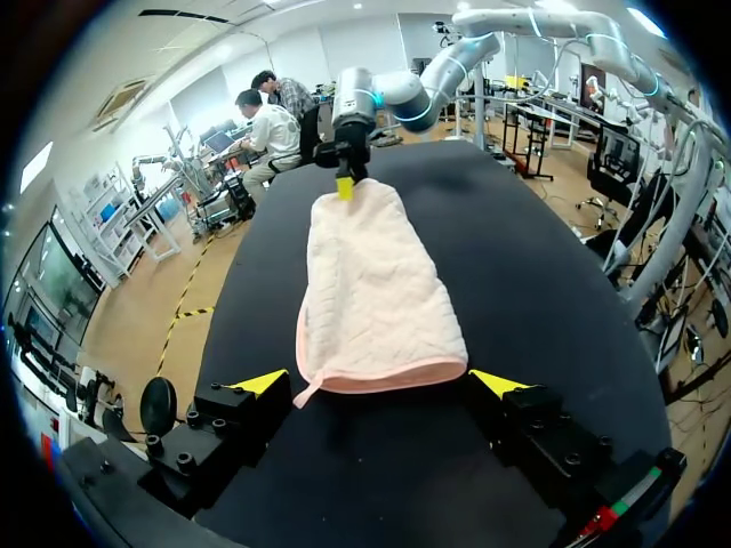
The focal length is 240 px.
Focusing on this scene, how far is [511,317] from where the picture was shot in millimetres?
273

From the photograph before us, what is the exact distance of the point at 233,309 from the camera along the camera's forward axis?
0.364 m

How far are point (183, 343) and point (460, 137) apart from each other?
3.602 metres

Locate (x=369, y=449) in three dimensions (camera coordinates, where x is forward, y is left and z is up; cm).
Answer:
(20.7, 0.6, -17.1)

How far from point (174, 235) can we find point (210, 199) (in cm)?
124.7

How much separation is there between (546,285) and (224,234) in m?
2.560

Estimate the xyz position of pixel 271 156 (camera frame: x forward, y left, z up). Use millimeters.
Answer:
(1626, 839, 1019)

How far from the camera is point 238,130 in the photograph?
3.356 m

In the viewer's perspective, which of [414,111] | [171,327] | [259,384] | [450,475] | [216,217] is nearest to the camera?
[259,384]

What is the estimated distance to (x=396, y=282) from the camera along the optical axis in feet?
0.947

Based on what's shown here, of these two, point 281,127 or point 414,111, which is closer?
point 414,111

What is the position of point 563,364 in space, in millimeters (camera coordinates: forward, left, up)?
(216, -229, -99)

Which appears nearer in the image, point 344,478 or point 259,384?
point 259,384

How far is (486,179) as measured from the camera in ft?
1.641

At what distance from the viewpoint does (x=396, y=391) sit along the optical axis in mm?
244

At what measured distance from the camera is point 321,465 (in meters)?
0.199

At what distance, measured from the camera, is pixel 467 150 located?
0.634m

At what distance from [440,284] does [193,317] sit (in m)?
1.846

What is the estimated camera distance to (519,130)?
2.734 m

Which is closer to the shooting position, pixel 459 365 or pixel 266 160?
pixel 459 365

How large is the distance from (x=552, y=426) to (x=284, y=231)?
525mm

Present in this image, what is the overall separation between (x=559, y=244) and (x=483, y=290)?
0.196 meters

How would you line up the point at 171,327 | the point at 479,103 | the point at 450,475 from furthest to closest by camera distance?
the point at 479,103 → the point at 171,327 → the point at 450,475
